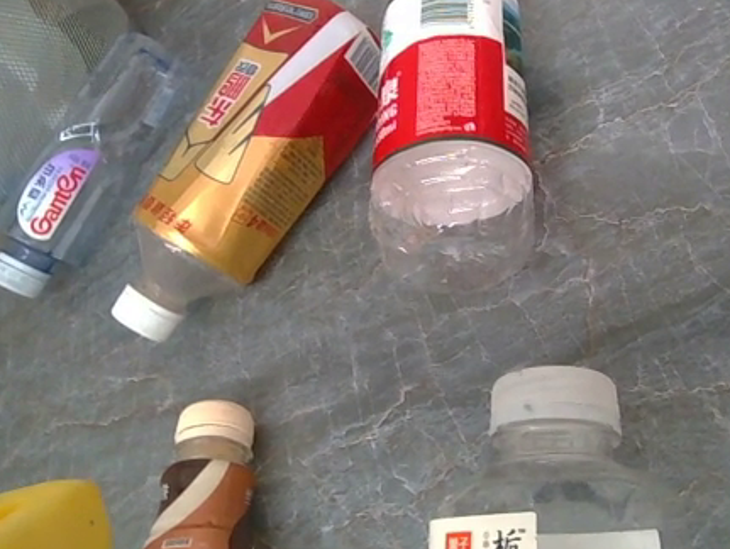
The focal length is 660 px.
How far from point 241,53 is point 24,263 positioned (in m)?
0.202

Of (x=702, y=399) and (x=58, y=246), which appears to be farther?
(x=58, y=246)

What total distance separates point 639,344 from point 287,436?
156 mm

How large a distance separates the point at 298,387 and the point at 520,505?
0.148m

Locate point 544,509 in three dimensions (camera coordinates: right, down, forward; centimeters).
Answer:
(4.8, 6.2, 17.3)

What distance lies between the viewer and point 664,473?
20.3cm

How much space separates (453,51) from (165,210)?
0.147 metres

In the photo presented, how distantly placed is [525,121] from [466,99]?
1.16 inches

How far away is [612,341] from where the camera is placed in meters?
0.230

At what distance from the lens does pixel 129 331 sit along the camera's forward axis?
1.295 feet

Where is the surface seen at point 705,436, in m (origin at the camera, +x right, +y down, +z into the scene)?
(0.108, 0.051, 0.200)

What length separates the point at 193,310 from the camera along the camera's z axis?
1.215ft

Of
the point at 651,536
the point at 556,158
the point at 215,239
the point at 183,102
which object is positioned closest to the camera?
the point at 651,536

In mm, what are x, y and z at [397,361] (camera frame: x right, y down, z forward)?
(14, 37, 280)

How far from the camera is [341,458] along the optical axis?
10.83 inches

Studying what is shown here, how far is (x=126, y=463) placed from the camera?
0.348 metres

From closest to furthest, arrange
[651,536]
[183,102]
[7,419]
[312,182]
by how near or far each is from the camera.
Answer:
1. [651,536]
2. [312,182]
3. [7,419]
4. [183,102]

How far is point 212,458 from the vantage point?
0.273m

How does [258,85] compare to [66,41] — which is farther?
[66,41]

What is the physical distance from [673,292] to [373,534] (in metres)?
0.143

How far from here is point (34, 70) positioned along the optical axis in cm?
47.4

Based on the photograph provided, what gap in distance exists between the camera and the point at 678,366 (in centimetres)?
21.3

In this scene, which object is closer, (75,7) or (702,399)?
(702,399)
